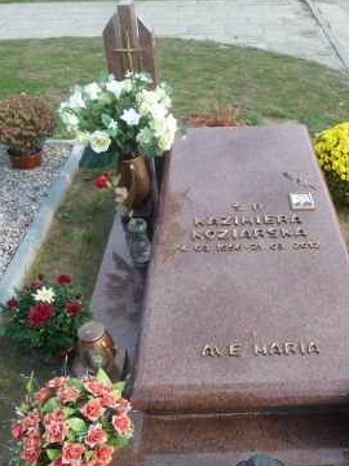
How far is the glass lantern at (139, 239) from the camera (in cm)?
177.0
